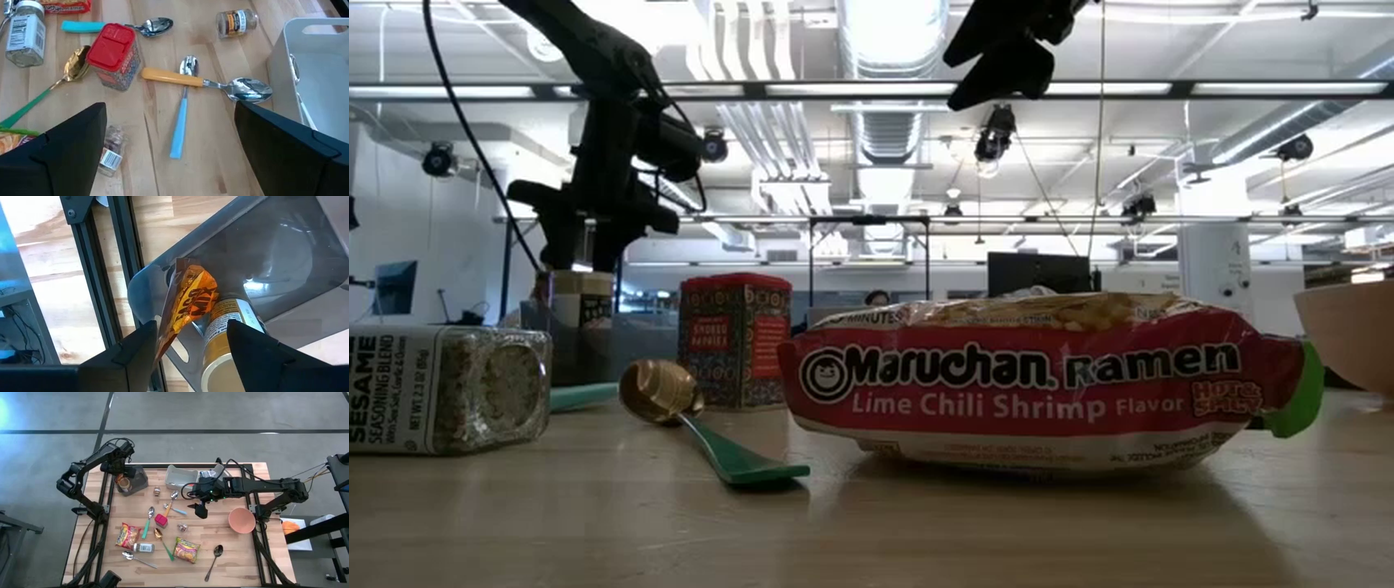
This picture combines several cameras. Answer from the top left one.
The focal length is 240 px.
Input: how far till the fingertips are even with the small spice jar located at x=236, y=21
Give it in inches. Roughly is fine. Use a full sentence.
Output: Looking down the gripper's axis, the fingertips are behind the small spice jar located at x=236, y=21 by 11 in.
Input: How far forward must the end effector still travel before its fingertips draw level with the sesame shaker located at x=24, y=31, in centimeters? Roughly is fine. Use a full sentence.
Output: Counting only the direction the gripper points, the sesame shaker located at x=24, y=31 is ahead of the jaw tips by 28 cm.
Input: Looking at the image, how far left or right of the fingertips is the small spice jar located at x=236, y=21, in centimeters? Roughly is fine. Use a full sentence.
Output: The side-to-side move that centers the gripper on the small spice jar located at x=236, y=21 is 12 cm to the right.
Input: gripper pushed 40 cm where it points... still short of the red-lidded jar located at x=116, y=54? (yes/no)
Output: no
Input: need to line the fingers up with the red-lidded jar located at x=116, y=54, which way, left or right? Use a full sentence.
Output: To bring the tool in line with the red-lidded jar located at x=116, y=54, nudge it left.
